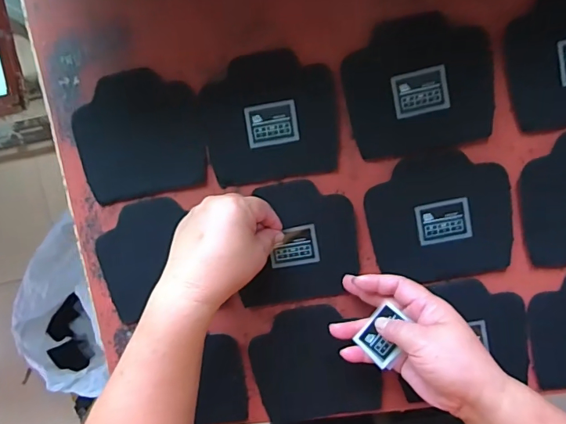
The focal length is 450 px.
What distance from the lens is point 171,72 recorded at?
451 mm

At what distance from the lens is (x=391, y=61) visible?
42.7cm

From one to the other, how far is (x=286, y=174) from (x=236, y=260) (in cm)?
12.3

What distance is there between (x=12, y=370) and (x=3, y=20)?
1.342 metres

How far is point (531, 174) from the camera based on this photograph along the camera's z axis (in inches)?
16.51

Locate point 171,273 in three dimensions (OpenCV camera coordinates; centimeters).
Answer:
(-9.1, 5.1, 36.0)

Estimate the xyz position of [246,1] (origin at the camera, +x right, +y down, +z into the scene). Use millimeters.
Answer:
(-34, -193, 439)

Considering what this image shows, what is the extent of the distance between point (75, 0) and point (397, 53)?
314 millimetres

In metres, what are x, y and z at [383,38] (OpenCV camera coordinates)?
(0.091, -0.155, 0.425)

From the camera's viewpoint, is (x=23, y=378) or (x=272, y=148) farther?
(x=23, y=378)

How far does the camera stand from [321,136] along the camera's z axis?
0.436m

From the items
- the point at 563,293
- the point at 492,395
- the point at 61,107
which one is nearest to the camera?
the point at 492,395

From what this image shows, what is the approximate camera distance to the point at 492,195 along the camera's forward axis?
0.421 m

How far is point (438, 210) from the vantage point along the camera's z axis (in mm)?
428

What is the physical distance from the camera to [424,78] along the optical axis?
426mm

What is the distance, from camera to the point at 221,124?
447 mm

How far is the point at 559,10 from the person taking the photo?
40.7 cm

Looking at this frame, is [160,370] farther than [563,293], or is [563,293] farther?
[563,293]

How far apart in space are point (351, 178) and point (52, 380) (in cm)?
113.1

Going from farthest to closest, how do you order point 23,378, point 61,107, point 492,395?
point 23,378 → point 61,107 → point 492,395

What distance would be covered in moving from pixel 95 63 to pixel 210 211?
215mm

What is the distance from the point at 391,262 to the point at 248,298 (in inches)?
5.82

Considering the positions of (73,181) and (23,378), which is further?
(23,378)
